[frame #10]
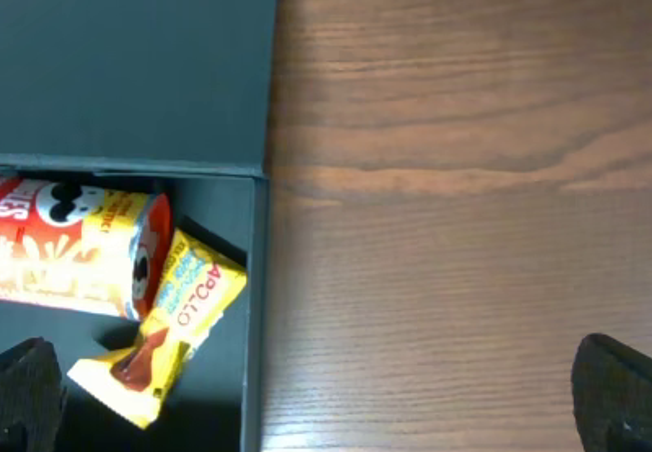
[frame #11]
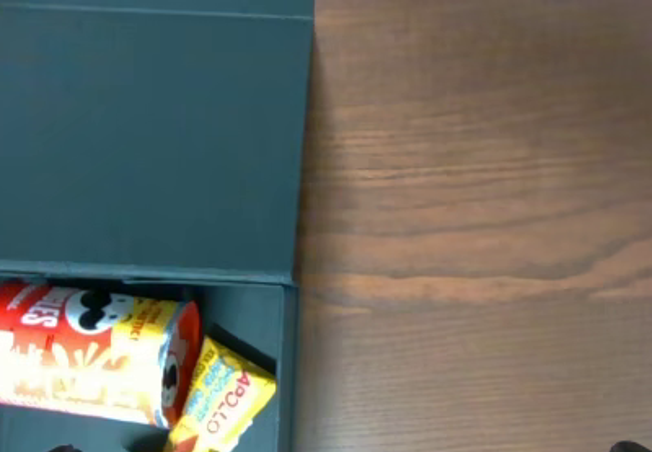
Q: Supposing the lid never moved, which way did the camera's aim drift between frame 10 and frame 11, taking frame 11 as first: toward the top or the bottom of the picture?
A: the bottom
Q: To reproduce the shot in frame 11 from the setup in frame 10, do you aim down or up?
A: up
